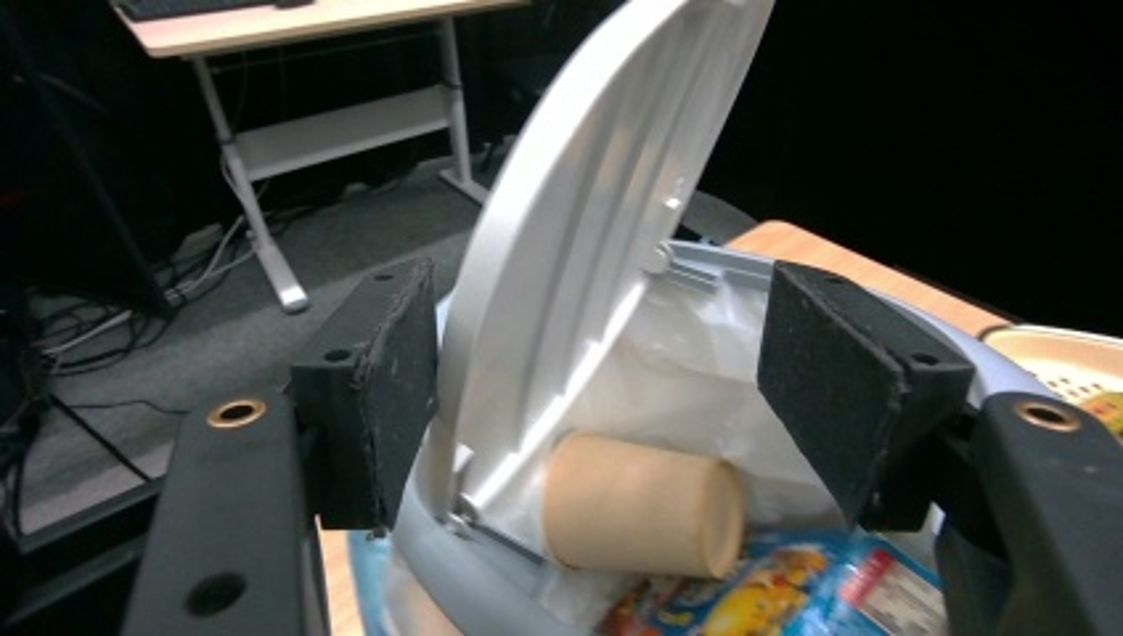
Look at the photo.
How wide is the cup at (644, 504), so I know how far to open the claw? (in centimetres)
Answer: roughly 5.7 cm
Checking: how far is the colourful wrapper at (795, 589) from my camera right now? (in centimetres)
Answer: Roughly 21.9 cm from the viewpoint.
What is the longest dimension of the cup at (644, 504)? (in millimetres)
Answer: Maybe 103 mm.
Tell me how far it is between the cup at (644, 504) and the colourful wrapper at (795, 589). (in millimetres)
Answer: My estimate is 71 mm.
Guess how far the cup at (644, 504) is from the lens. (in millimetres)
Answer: 265 mm from the camera.
